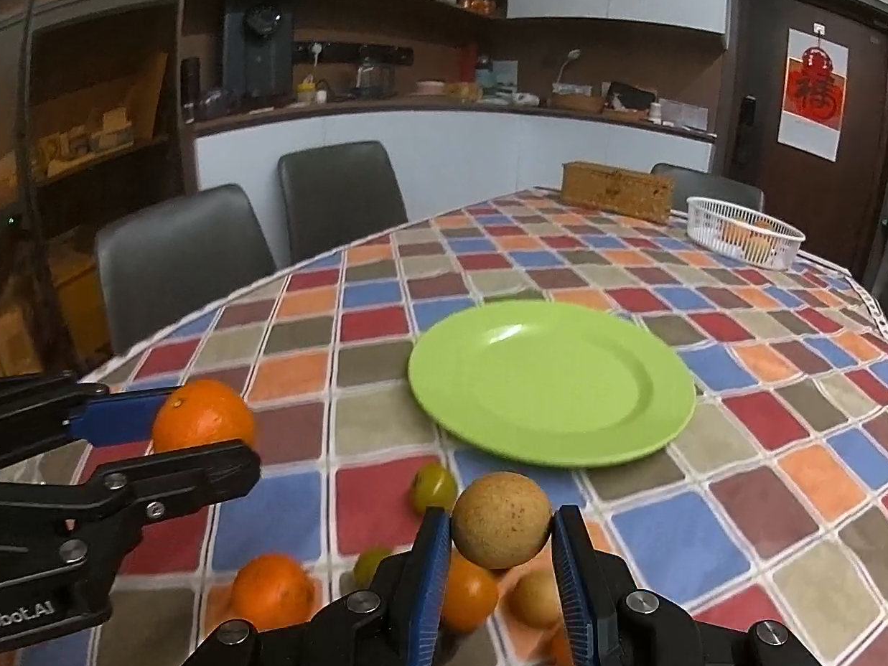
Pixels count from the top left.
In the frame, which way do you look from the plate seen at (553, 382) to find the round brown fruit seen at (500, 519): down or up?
Down
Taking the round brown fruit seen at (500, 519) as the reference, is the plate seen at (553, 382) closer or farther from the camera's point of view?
Farther
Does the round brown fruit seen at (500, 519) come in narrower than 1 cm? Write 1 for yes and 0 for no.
0
